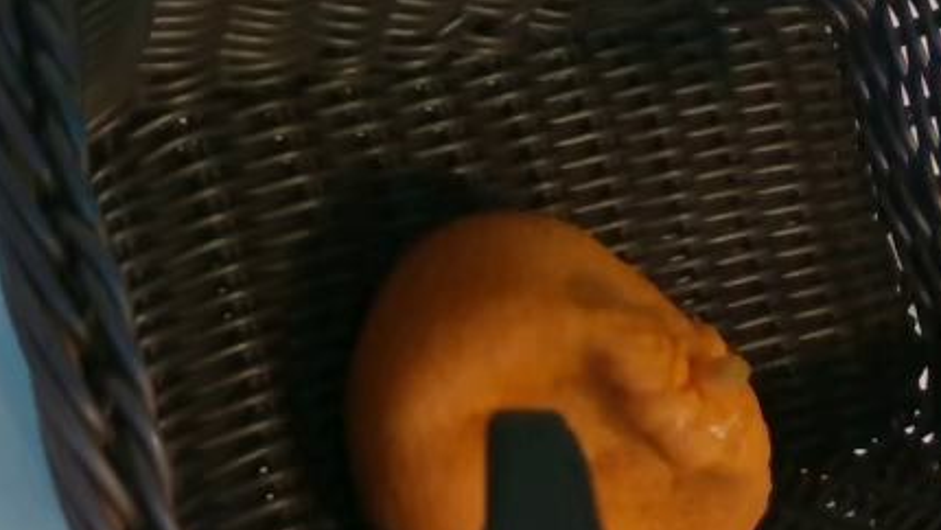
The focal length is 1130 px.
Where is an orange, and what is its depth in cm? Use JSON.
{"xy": [510, 314], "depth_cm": 11.9}
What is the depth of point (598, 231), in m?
0.147
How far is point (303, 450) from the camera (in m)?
0.134
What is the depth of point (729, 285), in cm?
15.3
